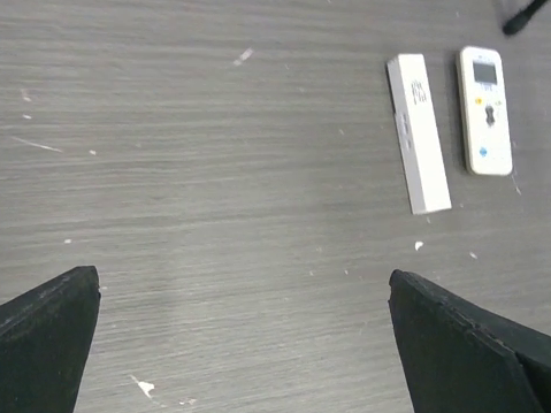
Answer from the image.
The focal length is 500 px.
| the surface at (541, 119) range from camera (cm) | 56.9 |
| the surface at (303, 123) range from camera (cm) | 46.3 |
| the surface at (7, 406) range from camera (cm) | 9.1 |
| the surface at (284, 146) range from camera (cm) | 45.2 |
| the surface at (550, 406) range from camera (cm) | 7.2 |
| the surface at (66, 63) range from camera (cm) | 39.4 |
